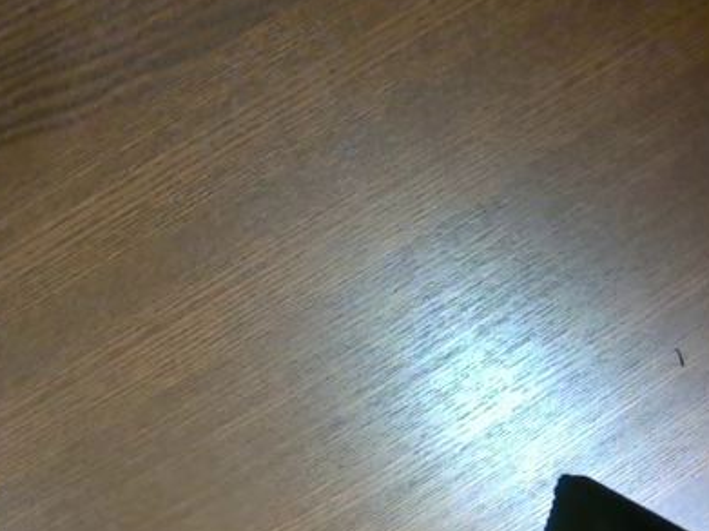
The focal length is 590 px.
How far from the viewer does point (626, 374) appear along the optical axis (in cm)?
28.9

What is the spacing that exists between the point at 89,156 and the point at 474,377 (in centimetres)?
18.2

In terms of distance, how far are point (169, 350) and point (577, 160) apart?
182 mm

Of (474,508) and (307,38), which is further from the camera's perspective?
(474,508)

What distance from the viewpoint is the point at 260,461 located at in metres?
0.242

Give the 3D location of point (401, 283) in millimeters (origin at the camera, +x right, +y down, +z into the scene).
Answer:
(18, 8, 245)

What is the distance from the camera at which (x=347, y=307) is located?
240 millimetres

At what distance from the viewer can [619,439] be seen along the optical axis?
29.6 centimetres

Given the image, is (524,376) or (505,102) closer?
(505,102)

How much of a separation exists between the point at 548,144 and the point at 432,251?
0.063 metres

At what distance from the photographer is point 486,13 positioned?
0.767ft

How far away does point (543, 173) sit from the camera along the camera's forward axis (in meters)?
0.254

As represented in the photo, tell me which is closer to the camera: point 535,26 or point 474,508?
point 535,26

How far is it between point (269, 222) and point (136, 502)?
12.9 cm

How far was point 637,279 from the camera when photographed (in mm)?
279

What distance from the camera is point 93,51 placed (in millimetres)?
193

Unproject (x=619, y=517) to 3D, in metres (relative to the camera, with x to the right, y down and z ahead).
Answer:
(0.035, 0.033, 0.082)

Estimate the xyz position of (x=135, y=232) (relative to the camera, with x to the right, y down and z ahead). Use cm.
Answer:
(-8.1, -1.2, 20.9)

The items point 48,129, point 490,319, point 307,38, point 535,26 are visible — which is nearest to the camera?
point 48,129

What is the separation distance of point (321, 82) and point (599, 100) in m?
0.115

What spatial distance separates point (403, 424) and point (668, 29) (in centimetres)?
19.2

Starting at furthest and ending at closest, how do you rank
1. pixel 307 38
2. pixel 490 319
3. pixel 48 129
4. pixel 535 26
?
pixel 490 319 → pixel 535 26 → pixel 307 38 → pixel 48 129

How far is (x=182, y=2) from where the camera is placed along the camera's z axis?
0.654ft
